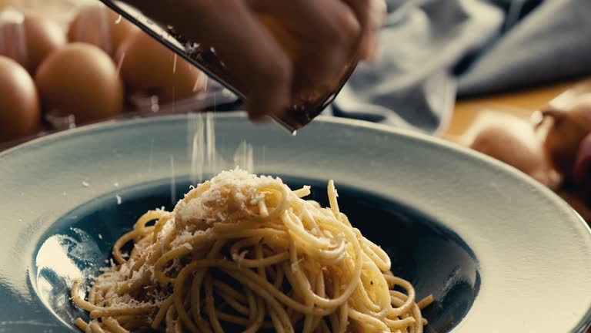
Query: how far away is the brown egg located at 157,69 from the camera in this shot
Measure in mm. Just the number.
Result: 640
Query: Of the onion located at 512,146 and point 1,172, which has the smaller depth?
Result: point 1,172
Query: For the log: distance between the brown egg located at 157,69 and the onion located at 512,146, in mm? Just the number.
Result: 201
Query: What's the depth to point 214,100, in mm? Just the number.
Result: 639
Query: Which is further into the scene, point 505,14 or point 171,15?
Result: point 505,14
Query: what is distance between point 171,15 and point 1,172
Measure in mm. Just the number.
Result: 189
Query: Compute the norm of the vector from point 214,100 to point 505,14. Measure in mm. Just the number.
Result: 278
